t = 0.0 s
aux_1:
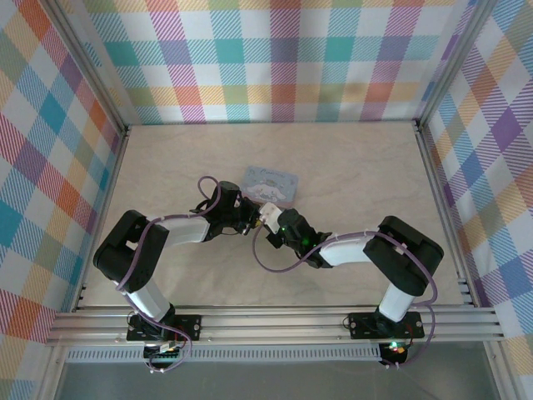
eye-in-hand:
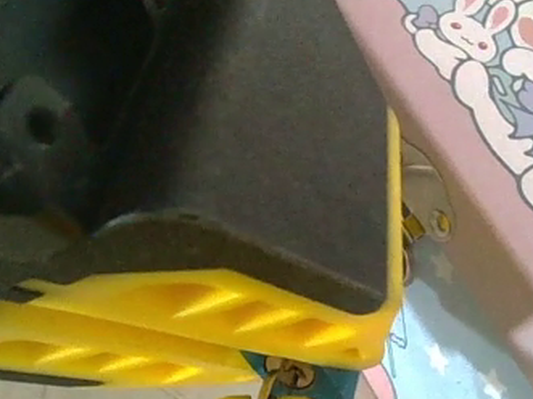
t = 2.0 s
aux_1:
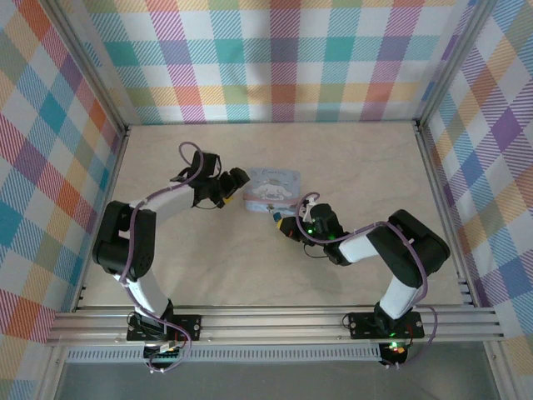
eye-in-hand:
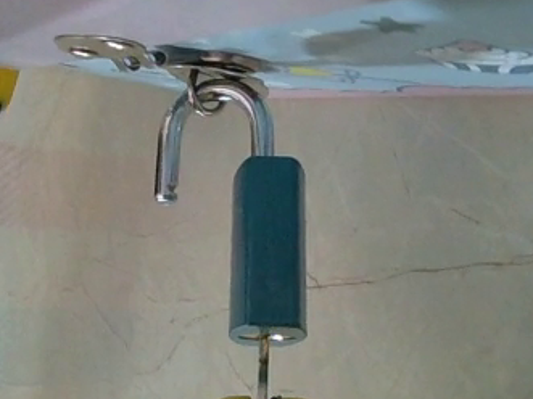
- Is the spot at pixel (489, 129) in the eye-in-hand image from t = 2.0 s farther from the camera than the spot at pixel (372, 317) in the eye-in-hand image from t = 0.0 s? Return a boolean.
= true
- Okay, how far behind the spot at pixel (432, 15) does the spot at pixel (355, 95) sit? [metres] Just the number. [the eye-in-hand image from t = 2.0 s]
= 0.081
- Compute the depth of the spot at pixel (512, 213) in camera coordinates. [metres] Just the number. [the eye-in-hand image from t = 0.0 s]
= 0.105
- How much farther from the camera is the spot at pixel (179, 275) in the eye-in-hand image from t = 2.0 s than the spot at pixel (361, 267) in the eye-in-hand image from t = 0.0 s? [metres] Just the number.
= 0.147
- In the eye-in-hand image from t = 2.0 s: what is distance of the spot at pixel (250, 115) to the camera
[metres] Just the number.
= 0.103
